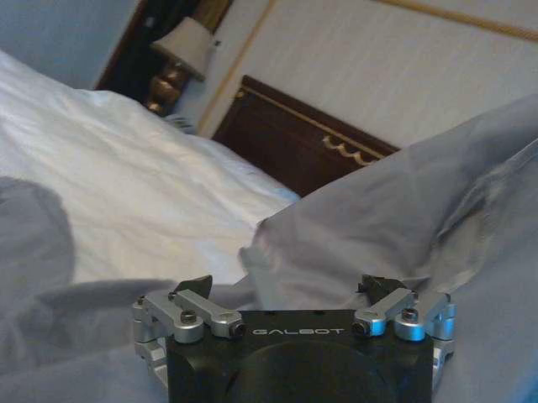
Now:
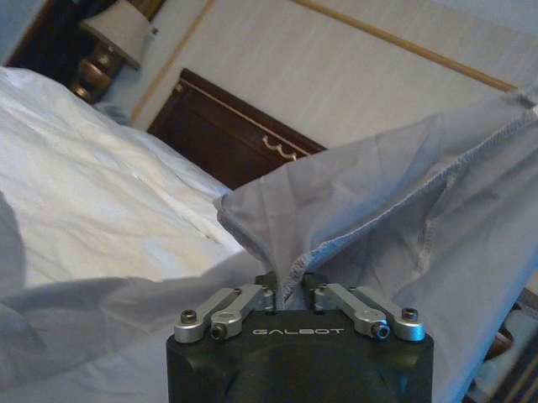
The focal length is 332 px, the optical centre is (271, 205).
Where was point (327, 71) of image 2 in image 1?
[390, 63]
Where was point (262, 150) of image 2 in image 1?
[324, 150]
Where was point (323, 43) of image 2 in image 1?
[385, 34]
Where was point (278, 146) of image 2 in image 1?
[341, 145]
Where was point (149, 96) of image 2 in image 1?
[213, 106]
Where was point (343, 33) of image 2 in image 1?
[407, 20]
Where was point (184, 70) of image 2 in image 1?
[245, 77]
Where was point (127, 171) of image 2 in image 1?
[188, 177]
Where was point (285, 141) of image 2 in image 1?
[347, 140]
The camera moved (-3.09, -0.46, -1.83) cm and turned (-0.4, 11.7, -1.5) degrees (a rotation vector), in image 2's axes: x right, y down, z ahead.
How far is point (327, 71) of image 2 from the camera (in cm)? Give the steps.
In image 1: (390, 63)
Lens distortion: small
Corrected for the turn = (390, 63) rotated by (0.4, -11.7, 1.5) degrees = (321, 70)
Disparity in x = 321 − 327 = -6 px, too small to triangulate
Estimated depth ≈ 205.1 cm
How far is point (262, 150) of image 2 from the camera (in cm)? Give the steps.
In image 1: (324, 150)
Lens distortion: small
Corrected for the turn = (324, 150) rotated by (0.4, -11.7, 1.5) degrees = (257, 149)
Disparity in x = 257 − 262 = -5 px, too small to triangulate
Estimated depth ≈ 203.1 cm
